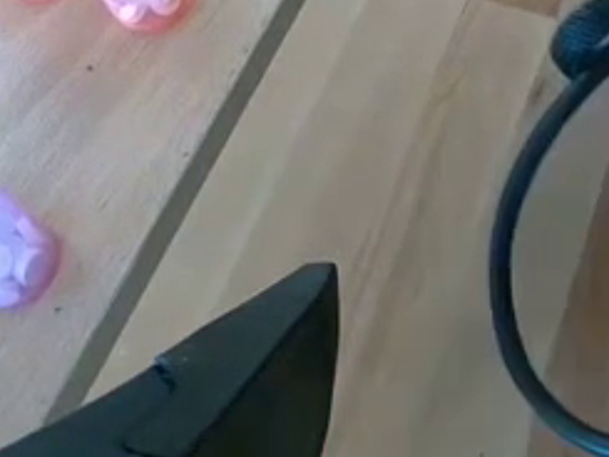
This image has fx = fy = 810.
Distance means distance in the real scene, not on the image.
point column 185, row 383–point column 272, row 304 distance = 0.8 inches
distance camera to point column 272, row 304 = 3.7 inches
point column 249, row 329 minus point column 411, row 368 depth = -9.1 inches
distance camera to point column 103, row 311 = 7.5 inches
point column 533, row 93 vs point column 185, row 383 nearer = point column 185, row 383
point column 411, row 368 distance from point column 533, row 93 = 5.3 inches
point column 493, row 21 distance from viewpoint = 14.4 inches
